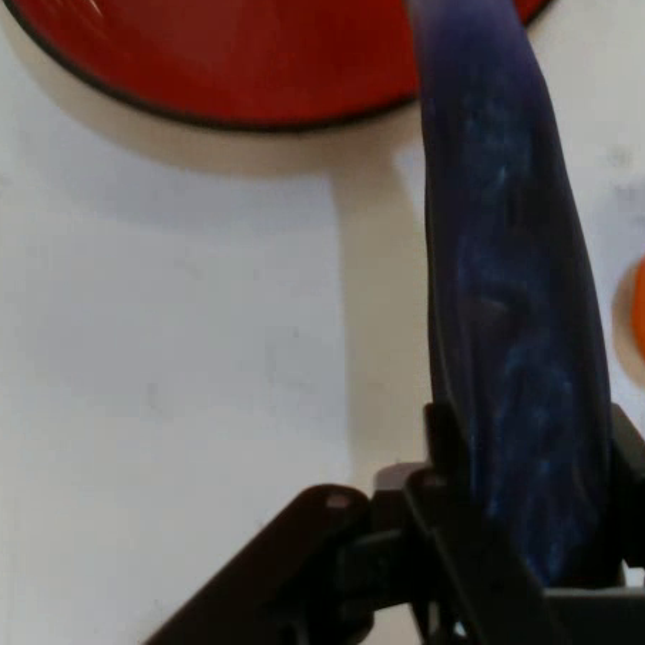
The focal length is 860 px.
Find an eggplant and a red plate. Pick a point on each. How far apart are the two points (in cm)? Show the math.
Eggplant: pixel (517, 339), depth: about 15.8 cm
Red plate: pixel (261, 46), depth: about 34.4 cm
Gap in the image plane: about 12.9 cm
Depth gap = 34.4 - 15.8 = 18.6 cm
Distance = sqrt(gap in the image plane^2 + depth gap^2) = sqrt(12.9^2 + 18.6^2) = 22.6 cm
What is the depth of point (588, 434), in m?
0.154
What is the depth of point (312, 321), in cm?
31.9
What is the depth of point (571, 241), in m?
0.165
